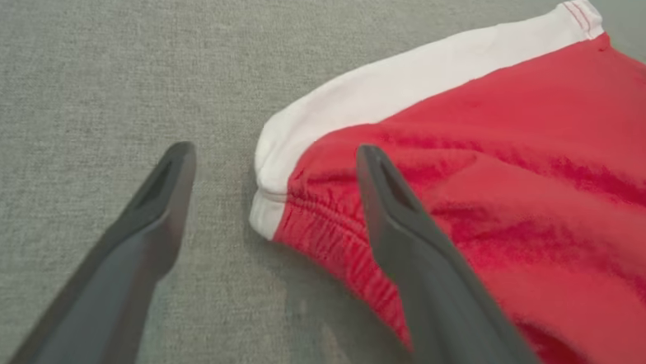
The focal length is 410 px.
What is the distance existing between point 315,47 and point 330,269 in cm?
12.9

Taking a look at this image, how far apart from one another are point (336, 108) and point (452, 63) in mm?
90

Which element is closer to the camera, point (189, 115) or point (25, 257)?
point (25, 257)

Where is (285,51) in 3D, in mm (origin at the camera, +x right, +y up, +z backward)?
(-20, 70, -209)

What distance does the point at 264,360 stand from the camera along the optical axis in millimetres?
131

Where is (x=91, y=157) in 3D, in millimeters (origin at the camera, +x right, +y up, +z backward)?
(-90, 9, -145)

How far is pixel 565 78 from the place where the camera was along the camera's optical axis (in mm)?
258

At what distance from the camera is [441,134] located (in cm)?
18.0

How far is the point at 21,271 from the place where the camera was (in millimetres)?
119

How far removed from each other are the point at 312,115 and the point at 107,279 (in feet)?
0.409

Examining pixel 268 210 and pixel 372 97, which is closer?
pixel 268 210

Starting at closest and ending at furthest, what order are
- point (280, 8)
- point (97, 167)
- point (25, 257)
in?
point (25, 257), point (97, 167), point (280, 8)

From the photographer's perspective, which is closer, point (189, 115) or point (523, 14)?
point (189, 115)

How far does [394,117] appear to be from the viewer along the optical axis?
0.194m

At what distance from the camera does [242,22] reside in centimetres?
21.4

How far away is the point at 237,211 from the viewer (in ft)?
0.501

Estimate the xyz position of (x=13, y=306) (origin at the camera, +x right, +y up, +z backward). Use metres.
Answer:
(-0.094, -0.039, -0.114)

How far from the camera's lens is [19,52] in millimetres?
159

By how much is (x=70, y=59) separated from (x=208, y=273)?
11.9 centimetres

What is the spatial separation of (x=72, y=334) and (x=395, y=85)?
0.181 m

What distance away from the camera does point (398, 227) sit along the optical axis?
8.4 cm

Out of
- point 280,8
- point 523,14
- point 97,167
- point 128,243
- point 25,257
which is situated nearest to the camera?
point 128,243

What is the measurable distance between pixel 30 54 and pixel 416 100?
0.187m
